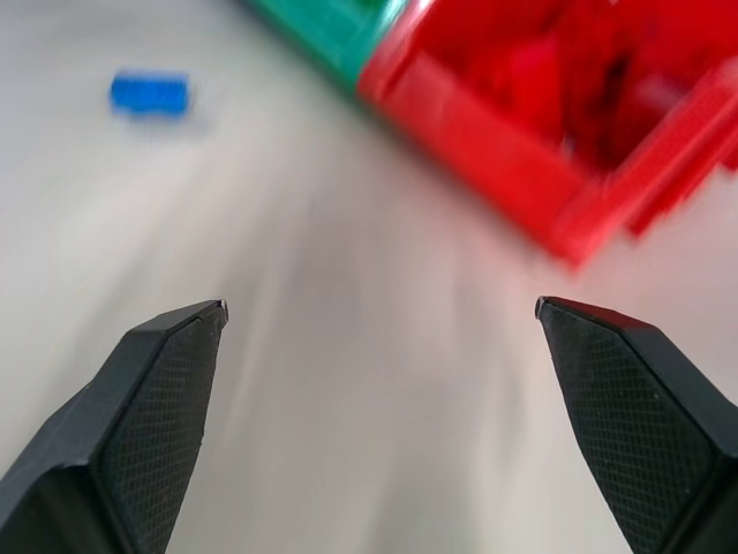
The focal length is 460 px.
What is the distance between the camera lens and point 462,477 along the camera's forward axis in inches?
5.16

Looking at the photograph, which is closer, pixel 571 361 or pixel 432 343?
pixel 571 361

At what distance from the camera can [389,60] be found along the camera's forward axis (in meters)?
0.171

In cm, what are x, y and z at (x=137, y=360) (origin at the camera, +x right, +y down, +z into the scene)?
(-3.4, 1.3, 6.8)

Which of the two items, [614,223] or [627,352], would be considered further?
[614,223]

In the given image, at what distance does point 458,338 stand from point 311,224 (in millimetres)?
70

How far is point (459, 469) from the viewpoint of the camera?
0.132 meters

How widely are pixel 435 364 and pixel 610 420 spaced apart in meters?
0.079

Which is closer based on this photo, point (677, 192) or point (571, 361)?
point (571, 361)

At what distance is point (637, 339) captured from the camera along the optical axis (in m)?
0.072

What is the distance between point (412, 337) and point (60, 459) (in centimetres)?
11.7

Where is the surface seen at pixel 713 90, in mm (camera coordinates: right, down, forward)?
(98, -52, 126)

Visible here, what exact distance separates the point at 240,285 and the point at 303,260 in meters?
0.025

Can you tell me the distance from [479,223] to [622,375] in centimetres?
12.2

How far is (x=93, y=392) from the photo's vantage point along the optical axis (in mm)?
62

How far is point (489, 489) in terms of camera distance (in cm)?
12.9

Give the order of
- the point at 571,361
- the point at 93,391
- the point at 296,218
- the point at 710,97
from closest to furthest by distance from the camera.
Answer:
the point at 93,391 < the point at 571,361 < the point at 710,97 < the point at 296,218

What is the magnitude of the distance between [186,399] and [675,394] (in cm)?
7.5

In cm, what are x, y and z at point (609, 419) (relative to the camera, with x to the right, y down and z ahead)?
(4.1, 2.4, 7.5)

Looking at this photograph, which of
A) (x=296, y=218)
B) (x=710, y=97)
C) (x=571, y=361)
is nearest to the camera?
(x=571, y=361)

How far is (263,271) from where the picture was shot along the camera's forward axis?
16.3 cm

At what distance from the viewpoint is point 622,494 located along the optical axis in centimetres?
7.1

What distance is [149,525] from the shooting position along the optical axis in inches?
2.52
